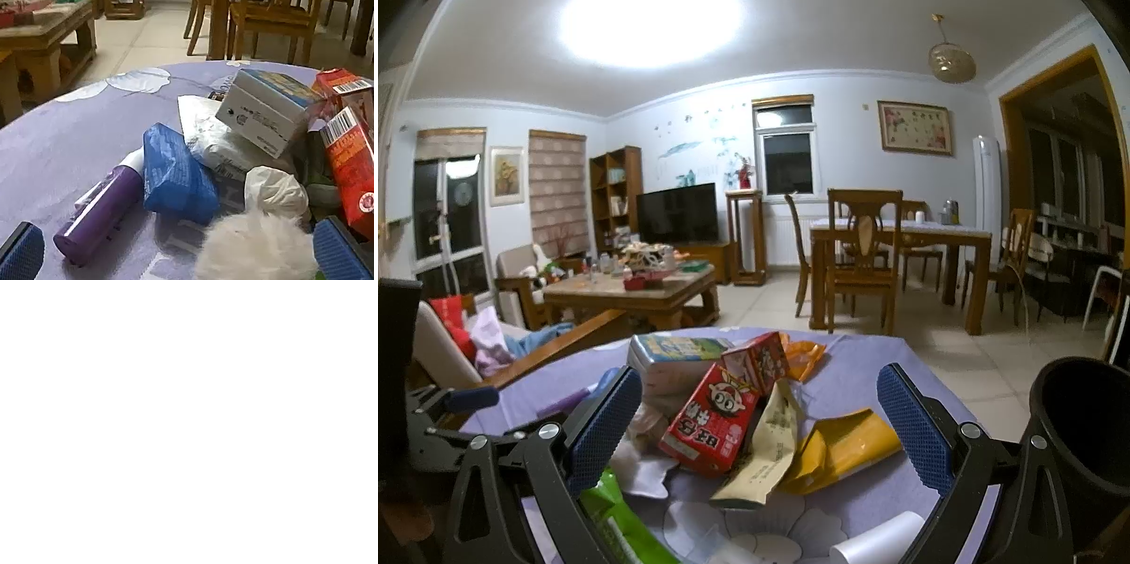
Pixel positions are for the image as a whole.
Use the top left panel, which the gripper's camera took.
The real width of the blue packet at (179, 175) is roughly 0.04 m.
